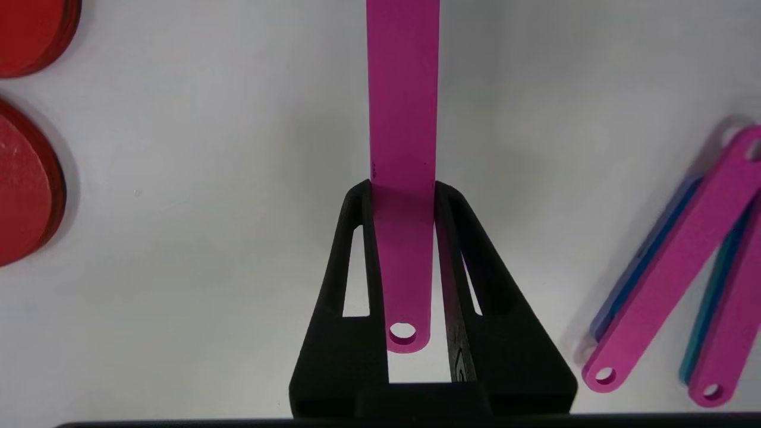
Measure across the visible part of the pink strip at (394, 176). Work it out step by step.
Physical span ≈ 1.9 cm
Edge pixels: (371, 176), (434, 176)
Apparent span = 434 - 371 = 63 px
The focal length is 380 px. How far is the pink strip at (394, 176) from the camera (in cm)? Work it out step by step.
Depth = focal length * physical span / apparent span = 380 * 1.9 / 63 = 11.5 cm
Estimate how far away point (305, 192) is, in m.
0.158
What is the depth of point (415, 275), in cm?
12.7
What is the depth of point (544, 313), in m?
0.179
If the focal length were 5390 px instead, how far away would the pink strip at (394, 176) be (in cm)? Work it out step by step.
Depth = focal length * physical span / apparent span = 5390 * 1.9 / 63 = 162.6 cm
